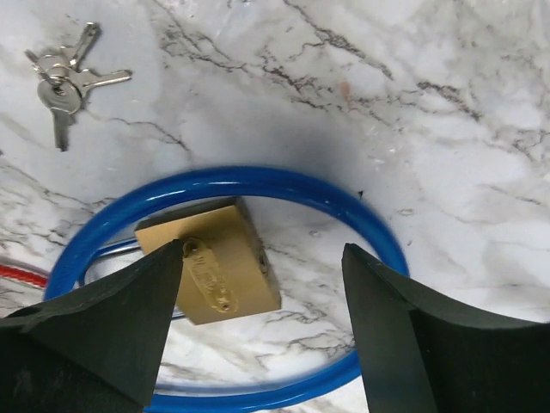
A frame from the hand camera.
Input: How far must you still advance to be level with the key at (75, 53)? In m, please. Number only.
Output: 0.042
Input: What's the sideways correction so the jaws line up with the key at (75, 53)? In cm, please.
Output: left: 6.9
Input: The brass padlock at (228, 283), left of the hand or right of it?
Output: left
